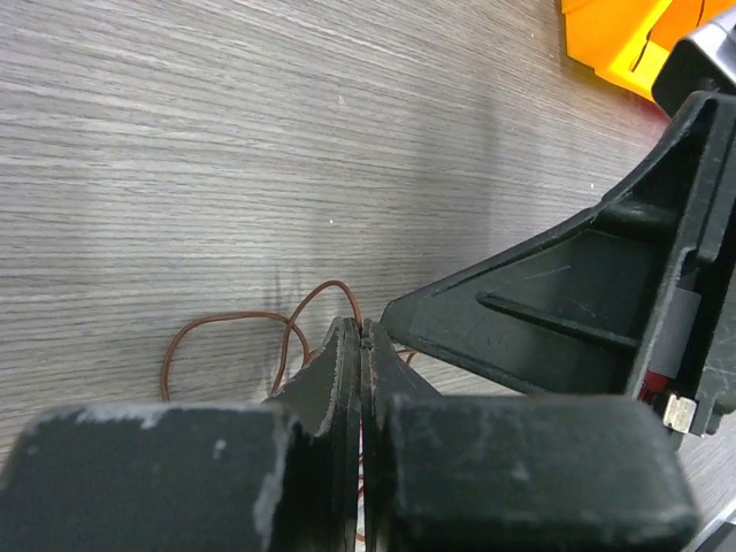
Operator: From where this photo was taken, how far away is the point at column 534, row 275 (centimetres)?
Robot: 14.2 centimetres
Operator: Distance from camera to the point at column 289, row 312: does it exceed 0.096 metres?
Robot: yes
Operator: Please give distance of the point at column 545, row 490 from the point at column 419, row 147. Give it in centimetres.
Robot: 19.6 centimetres
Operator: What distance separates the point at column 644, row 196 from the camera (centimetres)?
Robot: 13.1 centimetres
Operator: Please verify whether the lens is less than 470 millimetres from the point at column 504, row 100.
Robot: yes
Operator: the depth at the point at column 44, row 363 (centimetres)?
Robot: 12.1 centimetres
